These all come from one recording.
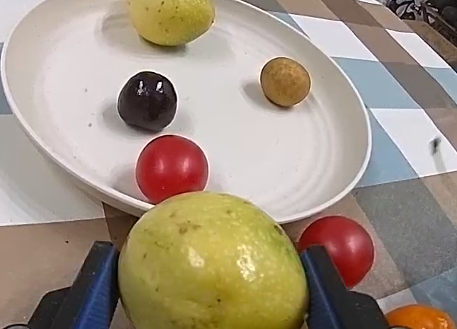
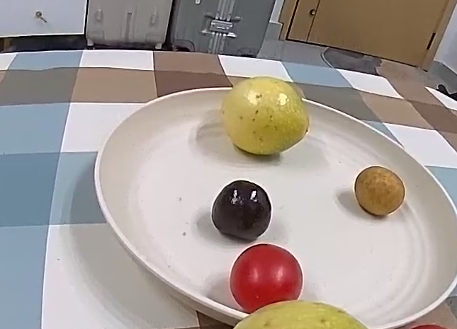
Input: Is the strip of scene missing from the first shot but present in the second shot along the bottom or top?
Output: top
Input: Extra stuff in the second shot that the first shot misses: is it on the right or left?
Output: left
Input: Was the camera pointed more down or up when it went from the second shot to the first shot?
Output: down
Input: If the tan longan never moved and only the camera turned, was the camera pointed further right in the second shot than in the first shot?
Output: no
